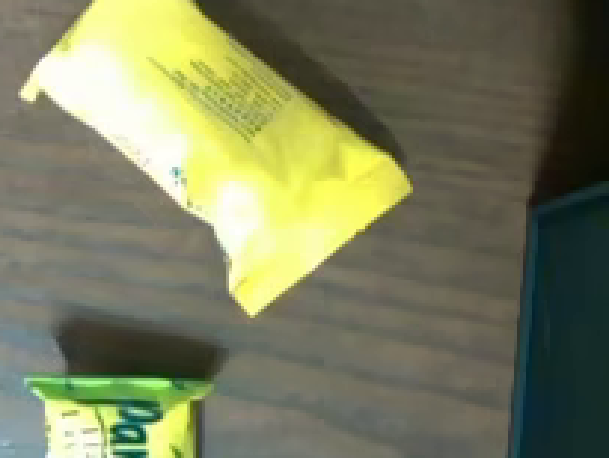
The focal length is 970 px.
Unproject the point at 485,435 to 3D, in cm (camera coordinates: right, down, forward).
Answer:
(5.7, 6.6, 31.8)

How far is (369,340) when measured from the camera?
31.5 cm

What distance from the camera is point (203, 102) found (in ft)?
0.92

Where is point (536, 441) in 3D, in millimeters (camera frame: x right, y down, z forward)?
(70, 65, 302)

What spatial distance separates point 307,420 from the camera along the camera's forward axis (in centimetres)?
31.0

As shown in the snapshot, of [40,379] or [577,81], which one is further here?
[577,81]

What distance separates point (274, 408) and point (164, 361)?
3.8 cm

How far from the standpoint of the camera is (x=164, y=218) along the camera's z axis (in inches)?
12.15

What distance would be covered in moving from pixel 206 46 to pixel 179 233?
6.2 centimetres

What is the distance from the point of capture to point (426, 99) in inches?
12.76

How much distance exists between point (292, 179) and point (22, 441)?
117 millimetres

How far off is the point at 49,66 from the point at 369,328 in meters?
0.13

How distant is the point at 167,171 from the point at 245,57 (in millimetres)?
41

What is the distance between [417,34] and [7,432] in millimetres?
185

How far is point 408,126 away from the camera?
12.69 inches

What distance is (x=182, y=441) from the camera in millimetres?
285

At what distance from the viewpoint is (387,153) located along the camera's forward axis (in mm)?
321

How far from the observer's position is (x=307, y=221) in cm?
28.9

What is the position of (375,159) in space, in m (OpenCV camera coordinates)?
(0.021, -0.021, 0.297)

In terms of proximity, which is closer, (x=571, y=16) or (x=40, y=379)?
(x=40, y=379)
